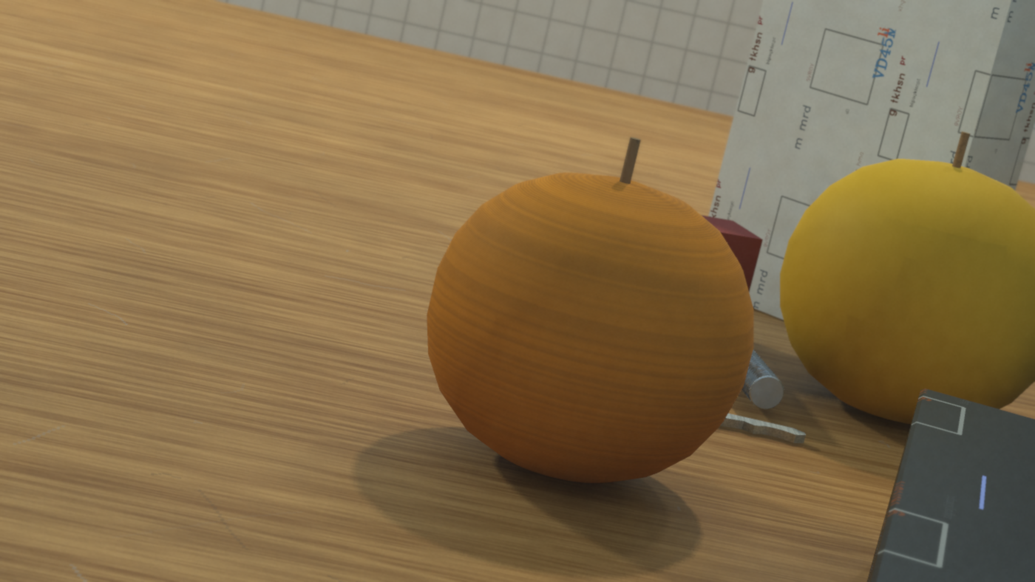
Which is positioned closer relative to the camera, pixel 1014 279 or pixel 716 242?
pixel 716 242

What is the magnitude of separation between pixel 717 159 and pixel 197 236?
0.49 meters

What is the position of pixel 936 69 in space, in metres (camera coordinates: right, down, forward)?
(0.135, -0.071, 0.649)

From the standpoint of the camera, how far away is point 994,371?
556mm

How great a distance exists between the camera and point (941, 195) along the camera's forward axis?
55.8 centimetres

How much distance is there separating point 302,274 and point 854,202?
0.16 metres

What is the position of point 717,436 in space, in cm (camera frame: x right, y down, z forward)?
(5.2, 3.8, 52.8)

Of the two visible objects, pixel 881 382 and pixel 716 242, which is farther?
pixel 881 382

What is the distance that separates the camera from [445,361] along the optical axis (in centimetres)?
44.6

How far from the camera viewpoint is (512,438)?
44.0cm

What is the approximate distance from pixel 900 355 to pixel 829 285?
28mm

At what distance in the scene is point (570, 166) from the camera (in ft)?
3.02

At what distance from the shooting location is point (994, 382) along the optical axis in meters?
0.56

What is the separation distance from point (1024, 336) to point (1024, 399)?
0.11 metres

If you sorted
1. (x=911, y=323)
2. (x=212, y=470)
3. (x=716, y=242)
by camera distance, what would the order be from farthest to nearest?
(x=911, y=323), (x=716, y=242), (x=212, y=470)

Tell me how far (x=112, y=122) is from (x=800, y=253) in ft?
1.01

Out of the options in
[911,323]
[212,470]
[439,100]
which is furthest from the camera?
[439,100]

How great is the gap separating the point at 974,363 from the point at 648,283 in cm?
15.9

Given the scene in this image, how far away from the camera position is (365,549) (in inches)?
15.34

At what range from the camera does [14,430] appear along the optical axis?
409mm

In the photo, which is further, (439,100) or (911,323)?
(439,100)

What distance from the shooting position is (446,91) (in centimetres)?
107.5

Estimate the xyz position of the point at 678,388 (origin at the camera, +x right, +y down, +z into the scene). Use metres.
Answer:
(0.034, 0.021, 0.432)
